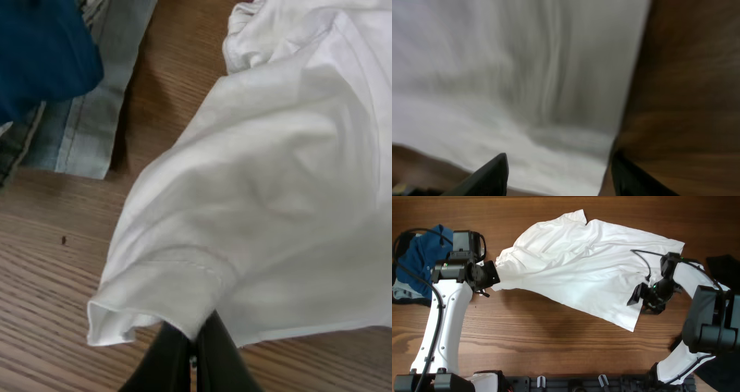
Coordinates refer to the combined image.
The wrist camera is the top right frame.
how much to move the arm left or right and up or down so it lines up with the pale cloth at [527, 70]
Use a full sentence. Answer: The alignment correction needed for the pale cloth at [527, 70] in the gripper's frame is 16 millimetres left and 50 millimetres up.
